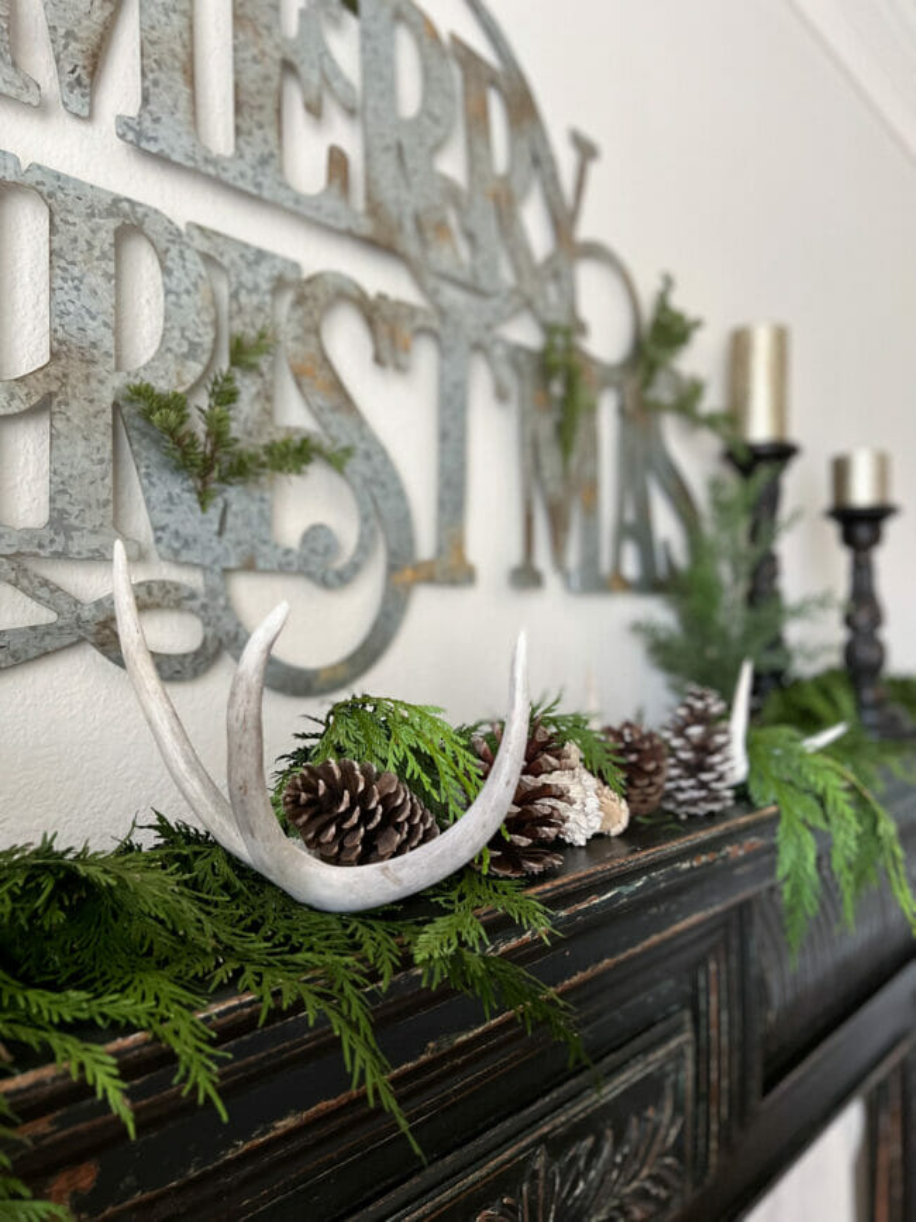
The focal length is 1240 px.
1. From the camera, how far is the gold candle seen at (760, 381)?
~1289 millimetres
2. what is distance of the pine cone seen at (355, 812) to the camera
~666 millimetres
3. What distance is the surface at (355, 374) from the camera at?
~910 millimetres
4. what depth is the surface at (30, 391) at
~728 millimetres
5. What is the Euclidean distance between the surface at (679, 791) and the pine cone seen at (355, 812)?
~321 millimetres
